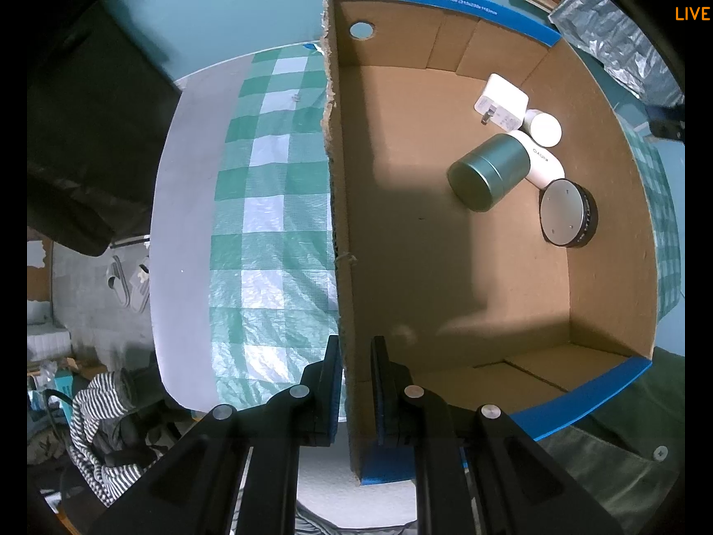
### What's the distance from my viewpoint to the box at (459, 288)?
The camera is 7.2 in from the box at (459, 288).

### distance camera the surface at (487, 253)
Roughly 7.3 in.

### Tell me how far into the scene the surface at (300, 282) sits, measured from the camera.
Close to 7.3 in.

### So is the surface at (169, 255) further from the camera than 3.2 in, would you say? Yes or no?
Yes

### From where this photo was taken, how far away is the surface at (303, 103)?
Approximately 7.5 in.

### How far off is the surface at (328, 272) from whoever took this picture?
Maybe 7.3 in.

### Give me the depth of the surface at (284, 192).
The surface at (284, 192) sits about 7.4 in away.

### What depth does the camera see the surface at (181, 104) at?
Estimated at 7.5 in.

